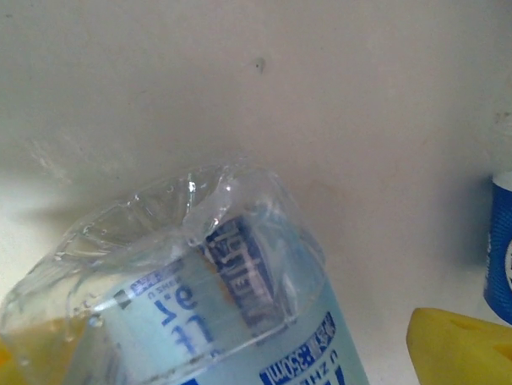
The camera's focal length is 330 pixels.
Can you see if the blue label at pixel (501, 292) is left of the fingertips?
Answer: No
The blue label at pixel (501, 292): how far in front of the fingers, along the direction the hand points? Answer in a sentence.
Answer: The along-axis distance from the fingertips to the blue label at pixel (501, 292) works out to 0.012 metres.
